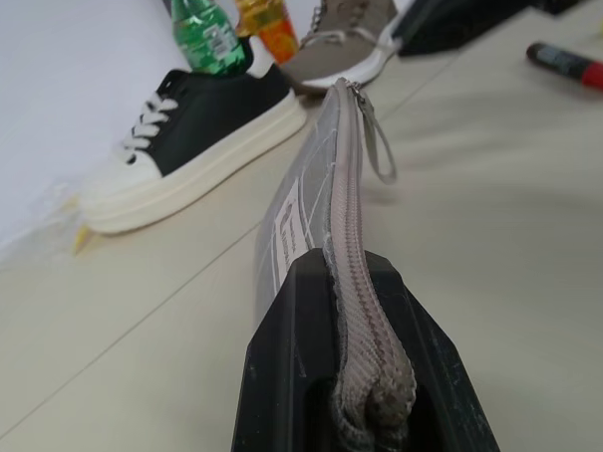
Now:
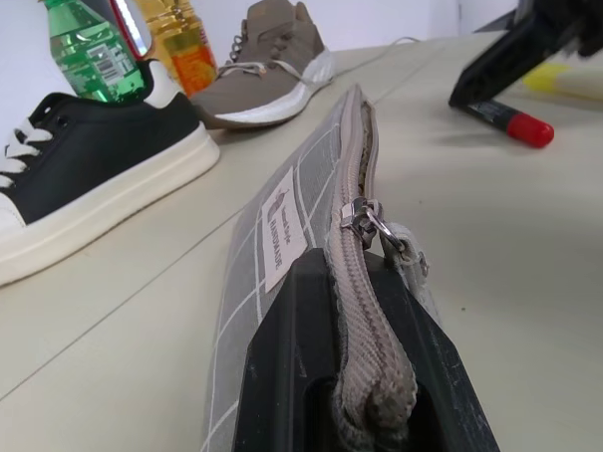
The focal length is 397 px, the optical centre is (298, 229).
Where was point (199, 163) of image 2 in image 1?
[291, 125]
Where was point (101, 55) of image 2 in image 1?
[214, 34]
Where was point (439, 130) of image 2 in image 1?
[513, 85]
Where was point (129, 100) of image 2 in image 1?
[232, 71]
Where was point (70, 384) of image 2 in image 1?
[219, 286]
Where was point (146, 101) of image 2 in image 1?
[247, 72]
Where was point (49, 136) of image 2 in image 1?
[176, 105]
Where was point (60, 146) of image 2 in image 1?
[184, 113]
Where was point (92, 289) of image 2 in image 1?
[218, 225]
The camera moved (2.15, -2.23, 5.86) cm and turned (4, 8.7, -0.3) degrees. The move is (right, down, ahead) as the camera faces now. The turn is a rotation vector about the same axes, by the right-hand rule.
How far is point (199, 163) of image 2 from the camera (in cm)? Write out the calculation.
Same point in image 1: (291, 125)
Lens distortion: small
With the camera's turn undone = (291, 125) rotated by (-4, -8.7, 0.3) degrees = (231, 153)
Parallax in x = 231 − 199 = 32 px
Pixels from centre = 231 − 298 = -67 px
Depth = (focal length × move right − pixels from centre × move ahead) / parallax = (397 × 2.15 − (-67) × 5.86) / 32 = (853.55 − (-392.62)) / 32 = 1246.17 / 32 = 38.9 cm
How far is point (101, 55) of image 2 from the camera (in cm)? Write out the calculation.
Same point in image 1: (214, 34)
Lens distortion: small
With the camera's turn undone = (214, 34) rotated by (-4, -8.7, 0.3) degrees = (153, 59)
Parallax in x = 153 − 101 = 52 px
Pixels from centre = 153 − 298 = -145 px
Depth = (focal length × move right − pixels from centre × move ahead) / parallax = (397 × 2.15 − (-145) × 5.86) / 52 = (853.55 − (-849.7)) / 52 = 1703.25 / 52 = 32.8 cm
